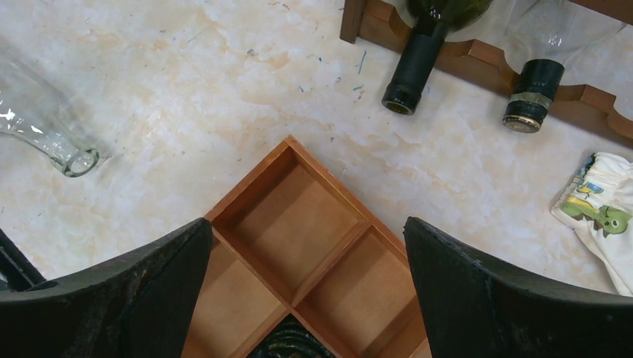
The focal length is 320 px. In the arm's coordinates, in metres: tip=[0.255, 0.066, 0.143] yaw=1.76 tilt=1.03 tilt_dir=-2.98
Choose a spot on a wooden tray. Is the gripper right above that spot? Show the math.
Wooden tray: pixel (308, 262)
Spot straight below the gripper: (305, 229)
Error right in the image ≈ 0.003 m
Error up in the image ≈ -0.028 m
Image right, in the arm's axes = (cos(yaw), sin(yaw)) = (cos(1.76), sin(1.76)) = (-0.188, 0.982)
Image up, in the arm's axes = (-sin(yaw), cos(yaw)) = (-0.982, -0.188)
Move = error right × image right + error up × image up = 0.003 × (-0.188, 0.982) + (-0.028) × (-0.982, -0.188) = (0.027, 0.008) m
Target = tip + move = (0.255, 0.066) + (0.027, 0.008) = (0.282, 0.074) m
Length of the move = √(0.027² + 0.008²) = 0.028 m
Lined up (within 0.02 m)? 0.028 ≥ 0.02, so no
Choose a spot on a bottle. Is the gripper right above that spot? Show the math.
Bottle: pixel (445, 15)
Spot straight below the gripper: (305, 229)
Error right in the image ≈ 0.108 m
Error up in the image ≈ 0.166 m
Image right, in the arm's axes = (cos(yaw), sin(yaw)) = (cos(1.76), sin(1.76)) = (-0.188, 0.982)
Image up, in the arm's axes = (-sin(yaw), cos(yaw)) = (-0.982, -0.188)
Move = error right × image right + error up × image up = 0.108 × (-0.188, 0.982) + 0.166 × (-0.982, -0.188) = (-0.183, 0.075) m
Target = tip + move = (0.255, 0.066) + (-0.183, 0.075) = (0.072, 0.141) m
Length of the move = √((-0.183)² + 0.075²) = 0.198 m
Lined up (within 0.02 m)? 0.198 ≥ 0.02, so no
